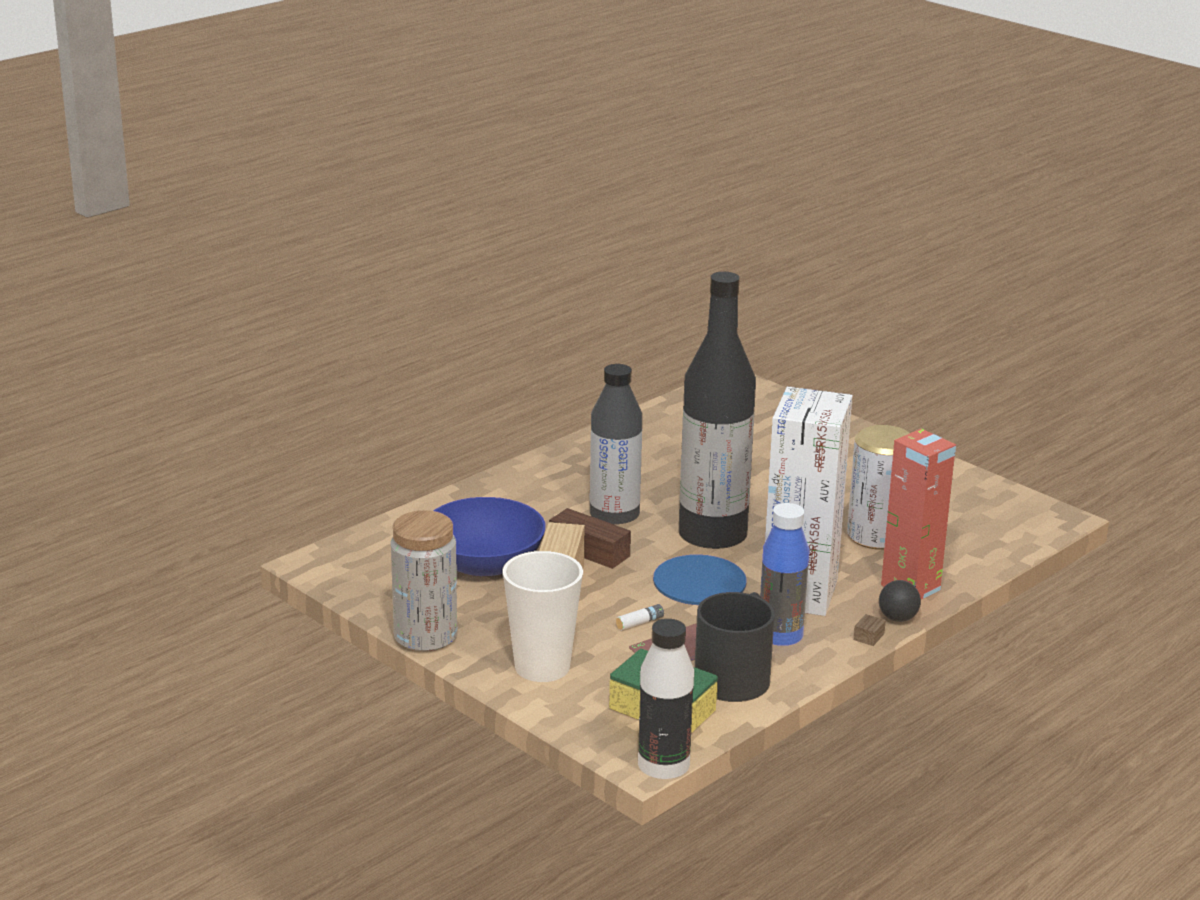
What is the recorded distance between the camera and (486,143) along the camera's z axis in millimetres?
5711

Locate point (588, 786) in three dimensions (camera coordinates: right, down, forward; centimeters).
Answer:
(-1.0, 30.7, 187.2)

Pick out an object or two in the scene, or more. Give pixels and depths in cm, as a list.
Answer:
- block (869, 630): 204.5 cm
- cup (542, 612): 193.7 cm

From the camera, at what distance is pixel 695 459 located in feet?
7.147

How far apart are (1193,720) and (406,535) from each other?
1744 mm

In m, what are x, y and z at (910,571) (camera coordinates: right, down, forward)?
(0.320, 0.125, 2.114)

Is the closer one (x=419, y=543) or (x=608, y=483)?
(x=419, y=543)

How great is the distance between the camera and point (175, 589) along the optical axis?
355.9cm

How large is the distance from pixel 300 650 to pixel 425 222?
78.07 inches

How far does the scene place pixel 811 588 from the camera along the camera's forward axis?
2.088 meters

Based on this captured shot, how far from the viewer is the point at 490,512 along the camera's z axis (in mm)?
2223

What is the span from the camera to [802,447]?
2.020 meters

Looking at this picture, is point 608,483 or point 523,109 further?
point 523,109

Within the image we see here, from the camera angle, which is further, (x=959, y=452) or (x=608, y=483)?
(x=959, y=452)

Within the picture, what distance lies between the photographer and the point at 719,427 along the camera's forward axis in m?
2.151

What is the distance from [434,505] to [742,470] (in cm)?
35.6

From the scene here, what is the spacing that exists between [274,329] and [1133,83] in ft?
10.088

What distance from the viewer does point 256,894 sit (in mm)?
2841
